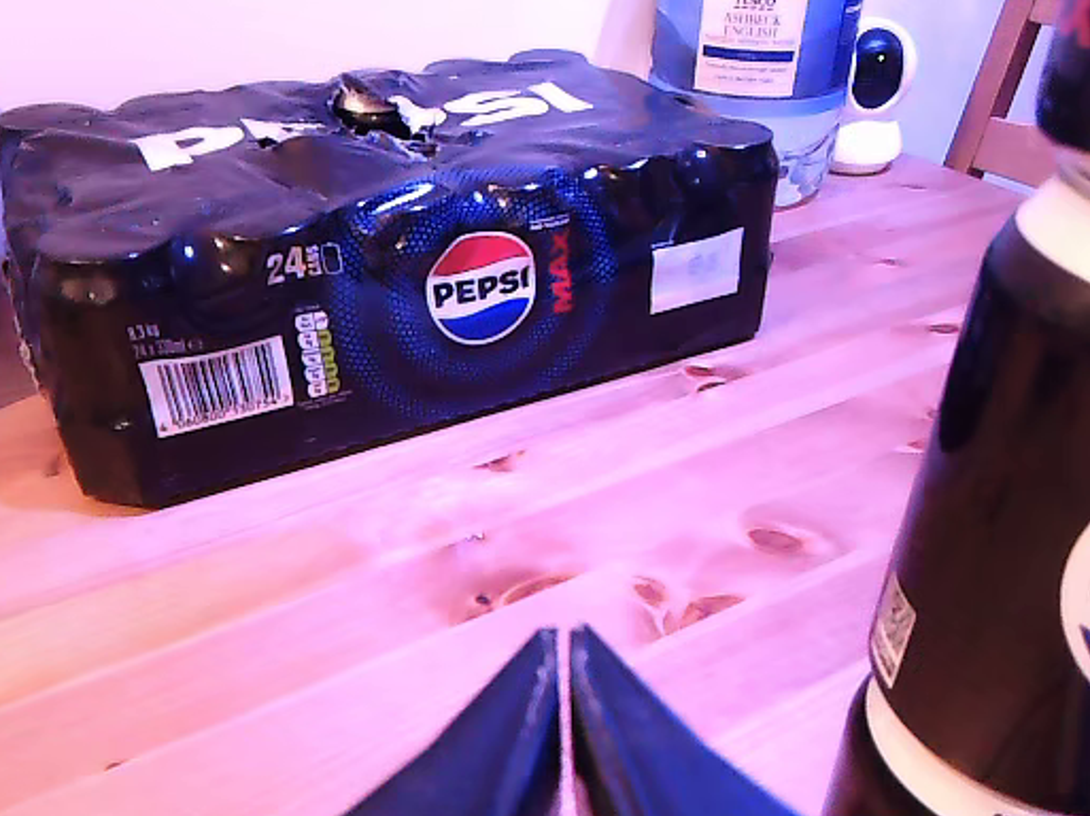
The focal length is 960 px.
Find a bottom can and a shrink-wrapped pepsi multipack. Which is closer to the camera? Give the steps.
Bottom can: pixel (1057, 562), depth ≈ 15.5 cm
Shrink-wrapped pepsi multipack: pixel (392, 277), depth ≈ 44.2 cm
Compare the depths: 15.5 < 44.2
Closer: bottom can
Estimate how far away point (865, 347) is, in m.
0.57
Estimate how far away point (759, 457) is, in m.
0.48
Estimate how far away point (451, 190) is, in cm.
45.0
